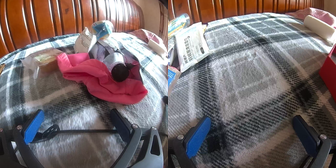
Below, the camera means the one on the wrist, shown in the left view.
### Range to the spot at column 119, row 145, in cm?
Depth: 10.0 cm.

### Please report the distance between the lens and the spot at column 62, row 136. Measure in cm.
That's 11.3 cm.

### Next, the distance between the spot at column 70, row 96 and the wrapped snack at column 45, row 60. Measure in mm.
Just about 102 mm.

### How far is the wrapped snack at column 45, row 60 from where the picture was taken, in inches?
It's roughly 7.6 in from the lens.

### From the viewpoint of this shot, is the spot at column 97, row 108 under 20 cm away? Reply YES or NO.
YES.

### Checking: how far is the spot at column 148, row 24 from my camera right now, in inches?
21.0 in from the camera.

